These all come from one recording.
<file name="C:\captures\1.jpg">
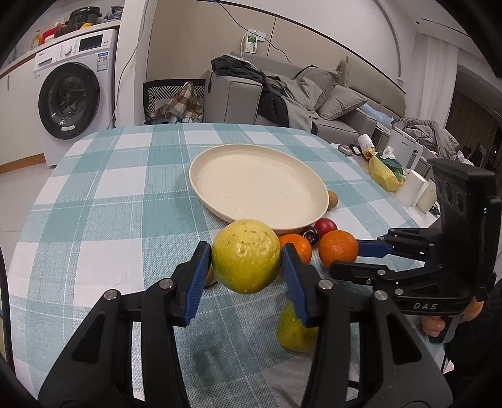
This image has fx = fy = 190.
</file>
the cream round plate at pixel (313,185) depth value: 11.4 inches
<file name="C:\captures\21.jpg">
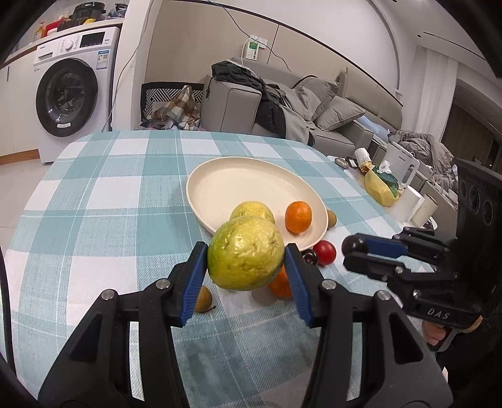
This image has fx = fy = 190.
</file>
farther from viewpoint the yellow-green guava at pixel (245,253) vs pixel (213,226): pixel (213,226)
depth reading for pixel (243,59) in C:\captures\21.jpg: 51.0 inches
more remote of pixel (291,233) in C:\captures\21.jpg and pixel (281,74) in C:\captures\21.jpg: pixel (281,74) in C:\captures\21.jpg
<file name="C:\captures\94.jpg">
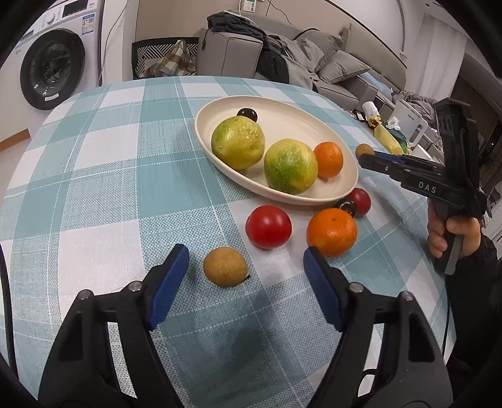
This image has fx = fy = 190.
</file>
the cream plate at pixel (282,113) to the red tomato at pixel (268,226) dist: 8.5 inches
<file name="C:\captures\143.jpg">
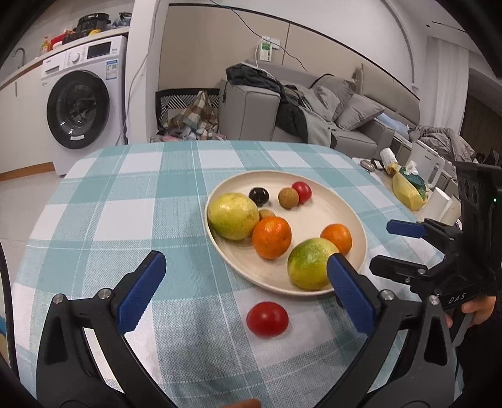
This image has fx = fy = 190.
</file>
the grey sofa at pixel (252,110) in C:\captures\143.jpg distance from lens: 34.5 inches
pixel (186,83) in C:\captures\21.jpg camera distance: 52.0 inches
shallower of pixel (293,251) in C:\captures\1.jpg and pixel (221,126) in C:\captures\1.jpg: pixel (293,251) in C:\captures\1.jpg
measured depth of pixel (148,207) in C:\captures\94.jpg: 5.5 inches
